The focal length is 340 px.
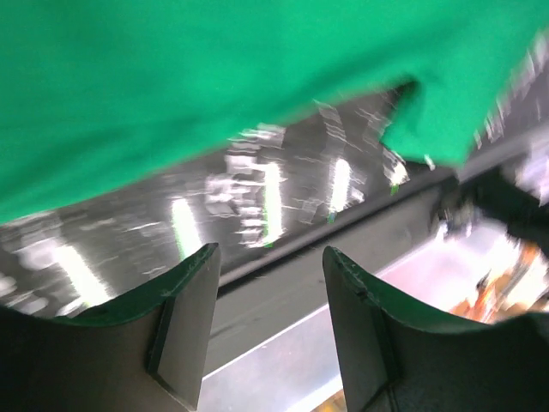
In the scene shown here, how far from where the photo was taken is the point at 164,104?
0.555 feet

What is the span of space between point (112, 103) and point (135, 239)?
91 mm

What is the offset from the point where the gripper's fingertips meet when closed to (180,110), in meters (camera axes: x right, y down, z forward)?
(-0.048, -0.071, 0.026)

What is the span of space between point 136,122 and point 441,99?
26.0 cm

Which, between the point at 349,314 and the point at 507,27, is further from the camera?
the point at 507,27

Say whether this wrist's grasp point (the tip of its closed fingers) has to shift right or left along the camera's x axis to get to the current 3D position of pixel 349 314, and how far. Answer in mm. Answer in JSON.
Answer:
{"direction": "right", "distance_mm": 24}

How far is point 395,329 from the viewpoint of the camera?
2.51 inches

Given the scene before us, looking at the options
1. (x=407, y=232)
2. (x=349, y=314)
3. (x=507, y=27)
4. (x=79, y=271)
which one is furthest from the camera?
(x=407, y=232)

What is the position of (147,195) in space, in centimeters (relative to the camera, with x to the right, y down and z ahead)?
(-7.6, -0.8, 19.9)

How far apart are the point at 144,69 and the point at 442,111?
0.269 m

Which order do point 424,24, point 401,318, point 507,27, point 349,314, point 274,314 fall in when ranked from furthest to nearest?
point 274,314 → point 507,27 → point 424,24 → point 349,314 → point 401,318

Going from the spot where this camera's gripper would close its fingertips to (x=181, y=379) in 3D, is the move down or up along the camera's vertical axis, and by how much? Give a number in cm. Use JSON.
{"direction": "down", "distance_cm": 2.8}

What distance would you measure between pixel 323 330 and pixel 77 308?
0.350 metres

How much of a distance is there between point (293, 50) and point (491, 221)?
400mm

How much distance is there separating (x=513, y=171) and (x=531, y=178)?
0.149 meters

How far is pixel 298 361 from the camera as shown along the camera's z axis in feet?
1.656

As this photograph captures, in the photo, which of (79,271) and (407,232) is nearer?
(79,271)

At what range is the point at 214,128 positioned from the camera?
0.192 metres

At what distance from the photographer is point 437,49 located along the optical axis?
0.250 m

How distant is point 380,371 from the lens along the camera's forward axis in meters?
0.072

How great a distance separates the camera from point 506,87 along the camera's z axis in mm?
355

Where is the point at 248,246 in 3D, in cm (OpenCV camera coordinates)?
(-2.3, 3.1, 27.9)

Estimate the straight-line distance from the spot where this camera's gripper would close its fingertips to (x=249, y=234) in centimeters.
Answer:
12.3

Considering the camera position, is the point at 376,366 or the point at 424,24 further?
the point at 424,24

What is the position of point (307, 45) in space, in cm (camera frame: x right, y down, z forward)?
(1.8, -9.5, 19.2)

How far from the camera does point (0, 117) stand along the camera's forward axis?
0.448 feet

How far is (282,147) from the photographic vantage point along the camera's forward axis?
0.234 metres
